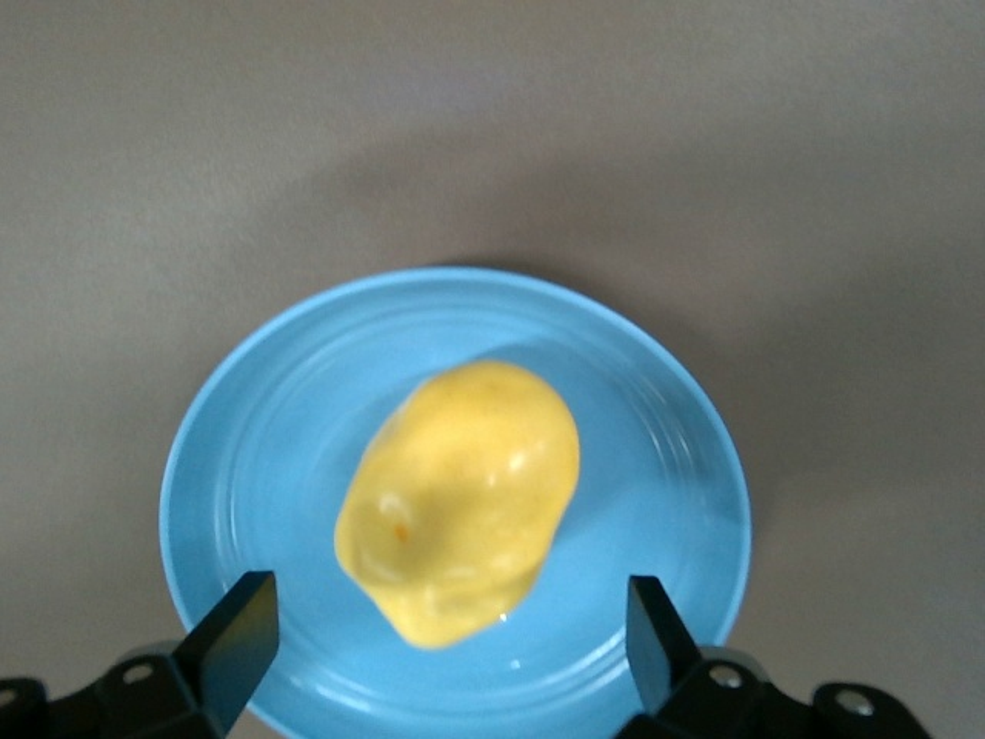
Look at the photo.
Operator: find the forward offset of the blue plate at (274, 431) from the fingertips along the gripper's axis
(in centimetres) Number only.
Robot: 4.5
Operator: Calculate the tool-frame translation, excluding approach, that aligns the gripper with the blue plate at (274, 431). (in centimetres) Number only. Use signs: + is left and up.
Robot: (6.5, 3.4)
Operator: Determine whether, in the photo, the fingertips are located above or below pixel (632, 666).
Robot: above
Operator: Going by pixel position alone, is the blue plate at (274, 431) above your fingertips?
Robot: yes
